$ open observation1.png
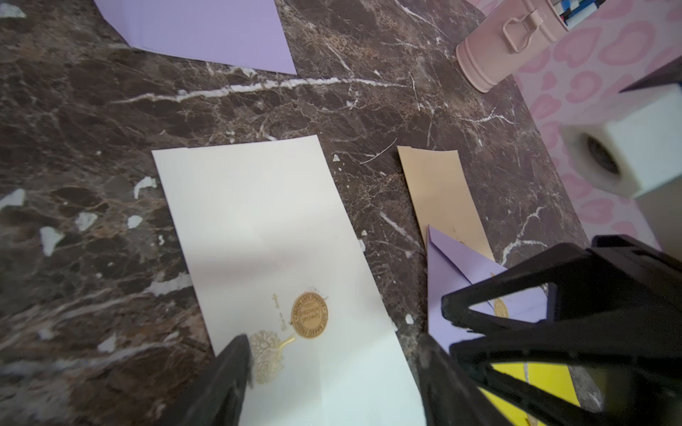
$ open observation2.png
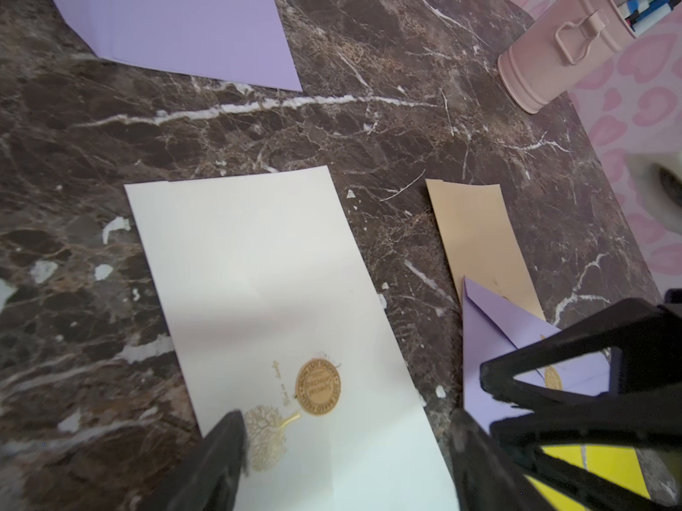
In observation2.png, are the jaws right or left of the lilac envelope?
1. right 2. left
2
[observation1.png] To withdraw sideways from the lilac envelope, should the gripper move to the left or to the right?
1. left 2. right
1
